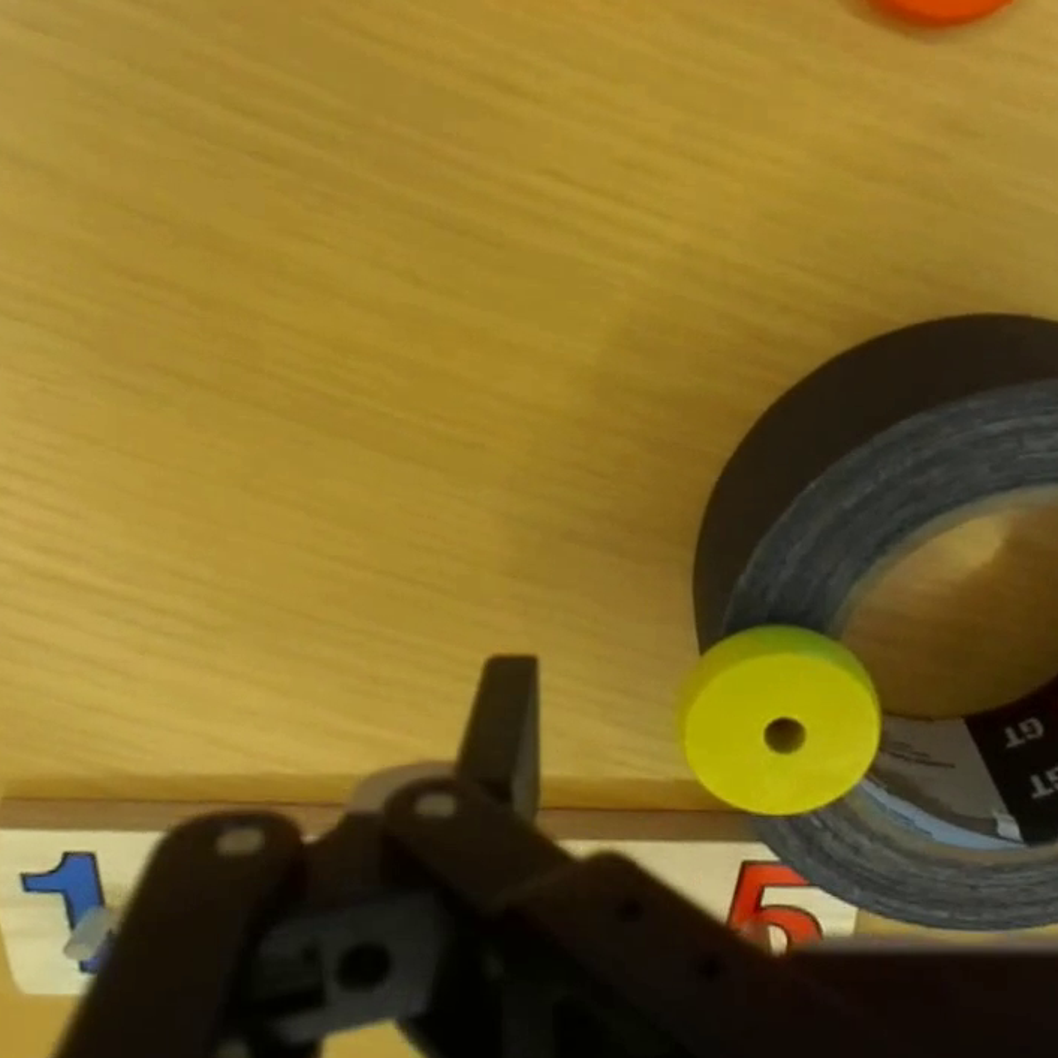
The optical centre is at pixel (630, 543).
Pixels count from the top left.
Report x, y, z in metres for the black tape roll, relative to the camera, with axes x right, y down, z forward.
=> (0.060, -0.022, 0.183)
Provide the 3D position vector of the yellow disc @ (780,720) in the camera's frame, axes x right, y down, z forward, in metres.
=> (0.028, 0.032, 0.202)
